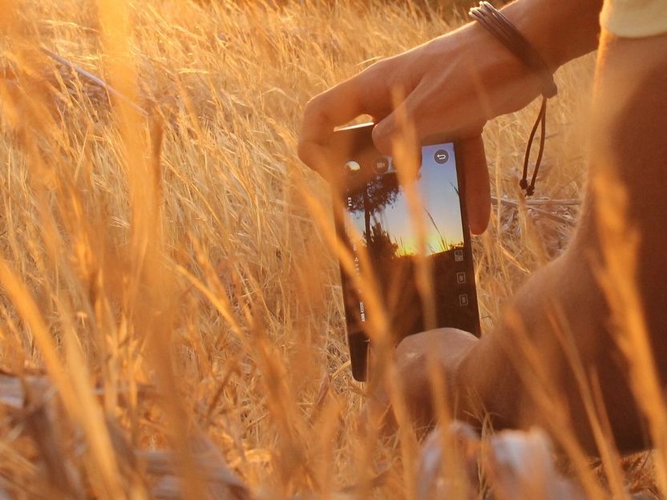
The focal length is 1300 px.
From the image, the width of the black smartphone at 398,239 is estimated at 7.1 centimetres.
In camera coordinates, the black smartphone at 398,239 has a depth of 74.8 centimetres.
